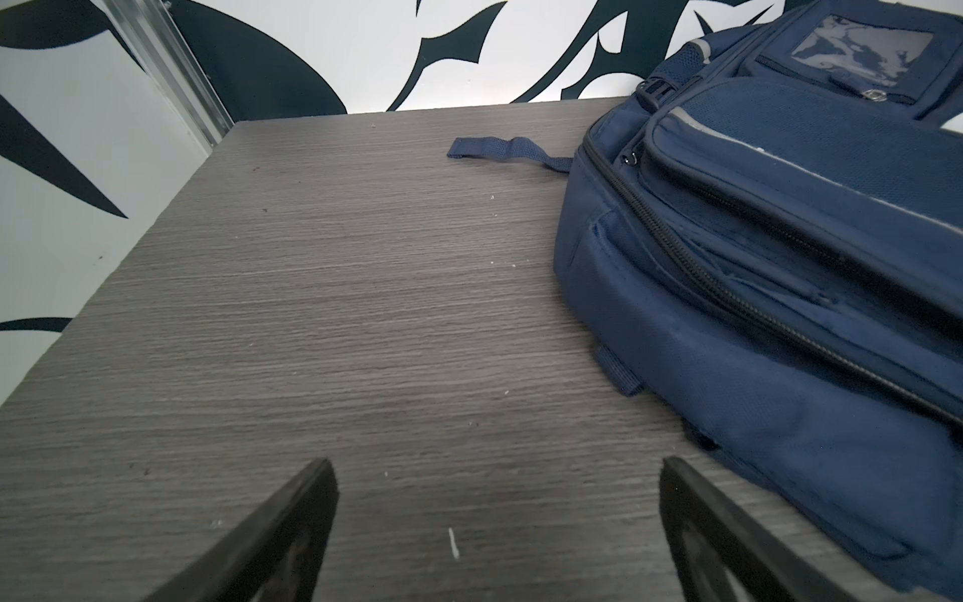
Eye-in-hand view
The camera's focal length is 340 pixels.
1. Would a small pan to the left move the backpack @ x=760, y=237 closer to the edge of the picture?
Yes.
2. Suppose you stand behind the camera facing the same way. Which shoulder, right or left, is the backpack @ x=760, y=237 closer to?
Right.
